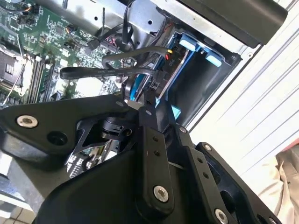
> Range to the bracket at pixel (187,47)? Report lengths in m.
0.18 m.
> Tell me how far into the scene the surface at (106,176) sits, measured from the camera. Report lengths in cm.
7 cm.
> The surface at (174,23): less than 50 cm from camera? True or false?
True.
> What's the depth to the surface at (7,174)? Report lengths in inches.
3 in.
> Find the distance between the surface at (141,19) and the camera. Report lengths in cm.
23 cm.
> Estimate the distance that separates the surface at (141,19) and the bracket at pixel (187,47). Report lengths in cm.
8 cm.
